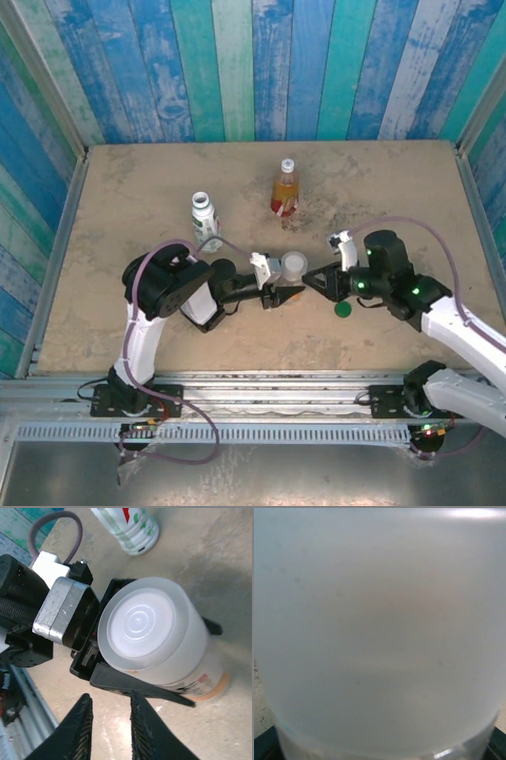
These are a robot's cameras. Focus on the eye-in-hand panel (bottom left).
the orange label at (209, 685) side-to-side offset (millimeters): right: 79
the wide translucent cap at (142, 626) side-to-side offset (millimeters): right: 16
